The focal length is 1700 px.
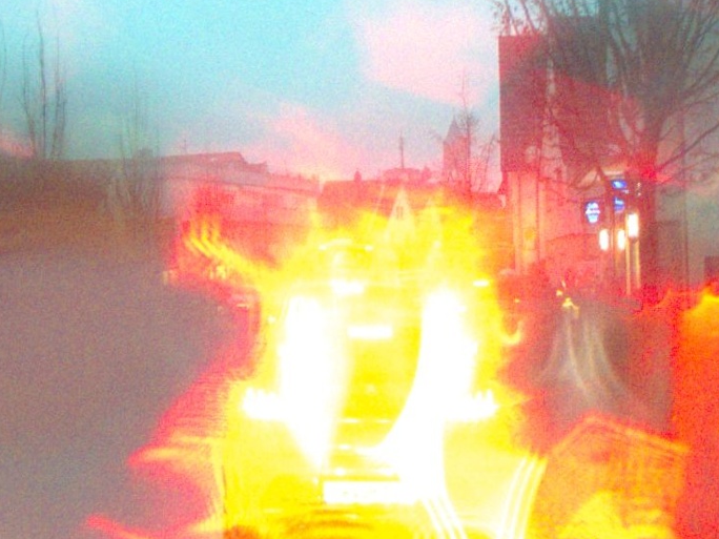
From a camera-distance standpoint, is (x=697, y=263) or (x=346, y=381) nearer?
(x=346, y=381)

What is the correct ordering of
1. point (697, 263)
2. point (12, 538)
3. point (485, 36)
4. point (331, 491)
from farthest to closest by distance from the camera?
point (697, 263)
point (485, 36)
point (12, 538)
point (331, 491)

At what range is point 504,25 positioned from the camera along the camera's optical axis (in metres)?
15.3

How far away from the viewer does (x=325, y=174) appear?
9423mm

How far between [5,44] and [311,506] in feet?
71.3

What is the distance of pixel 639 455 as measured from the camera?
1428cm

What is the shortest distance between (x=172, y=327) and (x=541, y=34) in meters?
35.2

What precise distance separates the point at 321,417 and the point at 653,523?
10.2 ft

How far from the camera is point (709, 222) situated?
28.8m

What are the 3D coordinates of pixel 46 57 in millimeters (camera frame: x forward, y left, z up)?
(35896, 6585, 4274)

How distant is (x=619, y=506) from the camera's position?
41.0 feet

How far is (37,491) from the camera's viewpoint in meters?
13.7

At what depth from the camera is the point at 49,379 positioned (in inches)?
1103

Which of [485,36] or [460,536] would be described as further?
[485,36]

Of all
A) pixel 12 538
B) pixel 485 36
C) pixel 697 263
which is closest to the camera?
pixel 12 538

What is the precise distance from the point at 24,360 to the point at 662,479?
56.3 feet

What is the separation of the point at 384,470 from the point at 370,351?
70 centimetres

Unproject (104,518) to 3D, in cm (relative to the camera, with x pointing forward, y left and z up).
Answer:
(1193, 179, -167)

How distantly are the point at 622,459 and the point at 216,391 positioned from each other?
5242mm

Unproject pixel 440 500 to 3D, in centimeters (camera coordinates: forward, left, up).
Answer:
(931, -45, -121)

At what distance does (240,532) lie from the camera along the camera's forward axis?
9.39 m

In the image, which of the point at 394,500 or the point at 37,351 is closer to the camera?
the point at 394,500

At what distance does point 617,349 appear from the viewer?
3400 centimetres
